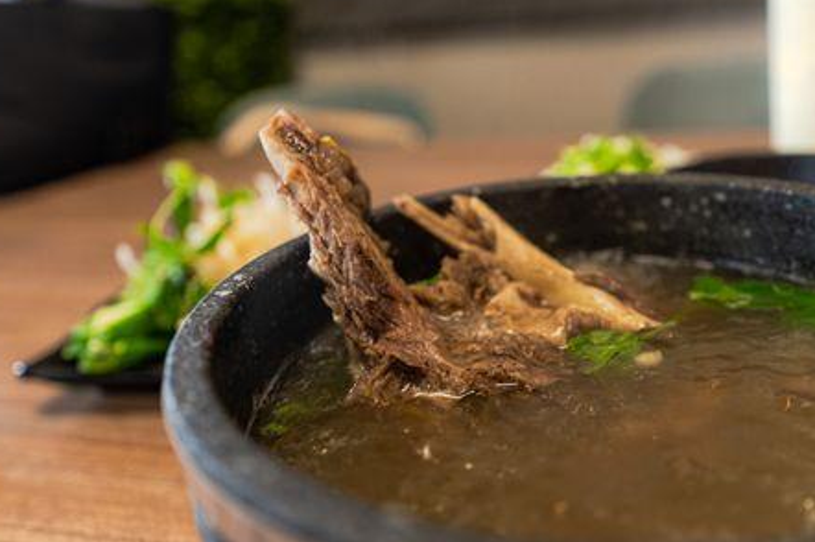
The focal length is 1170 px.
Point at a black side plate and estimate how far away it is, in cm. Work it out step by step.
Position in the image: (74, 377)
Endpoints: (11, 365), (159, 380)
Apparent span = √((159 - 11)² + (380 - 365)²) = 149 px
True span ≈ 4.5 cm
Distance from the camera = focal length × true span / apparent span = 1170 × 4.5 / 149 = 35.3 cm
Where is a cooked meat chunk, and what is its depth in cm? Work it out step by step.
Position in the image: (382, 295)
Endpoints: (260, 133), (485, 391)
Apparent span = √((485 - 260)² + (391 - 133)²) = 342 px
True span ≈ 8.4 cm
Distance from the camera = focal length × true span / apparent span = 1170 × 8.4 / 342 = 28.7 cm
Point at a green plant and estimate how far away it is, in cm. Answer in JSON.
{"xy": [203, 28], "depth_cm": 101.0}
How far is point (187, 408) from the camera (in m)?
0.223
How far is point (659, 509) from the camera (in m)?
0.231
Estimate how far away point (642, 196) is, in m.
0.328
